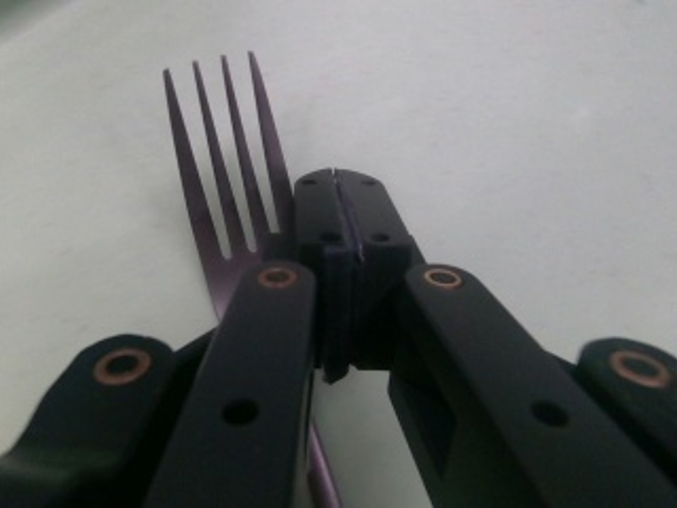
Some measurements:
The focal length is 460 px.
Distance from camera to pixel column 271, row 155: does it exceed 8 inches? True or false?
false
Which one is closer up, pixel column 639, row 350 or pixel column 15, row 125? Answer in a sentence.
That would be pixel column 639, row 350.
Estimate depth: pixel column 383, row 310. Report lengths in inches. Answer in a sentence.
I'd estimate 3.4 inches.
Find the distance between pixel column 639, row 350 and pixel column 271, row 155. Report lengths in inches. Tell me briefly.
About 3.0 inches.
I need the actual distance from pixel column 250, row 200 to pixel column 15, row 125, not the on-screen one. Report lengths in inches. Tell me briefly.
Approximately 2.1 inches.
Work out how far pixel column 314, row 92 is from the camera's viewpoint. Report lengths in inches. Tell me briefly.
4.3 inches or so.
